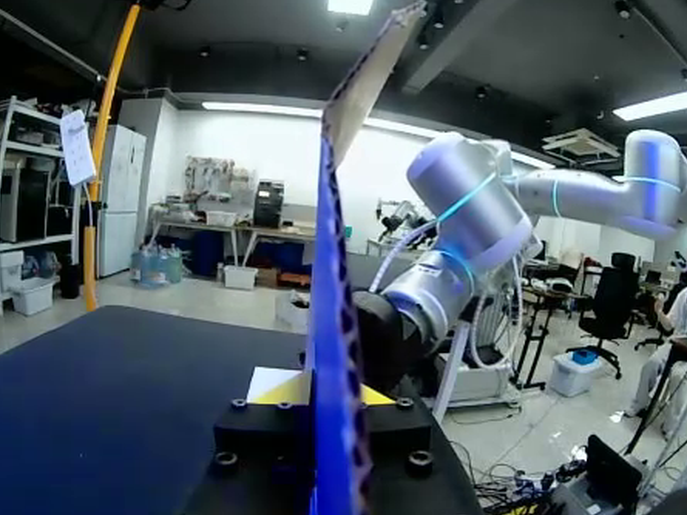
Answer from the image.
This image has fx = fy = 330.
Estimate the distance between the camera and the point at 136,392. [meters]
0.35m.
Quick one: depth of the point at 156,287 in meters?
3.36m.
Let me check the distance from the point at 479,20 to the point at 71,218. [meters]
4.56m.
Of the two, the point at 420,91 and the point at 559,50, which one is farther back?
The point at 420,91.
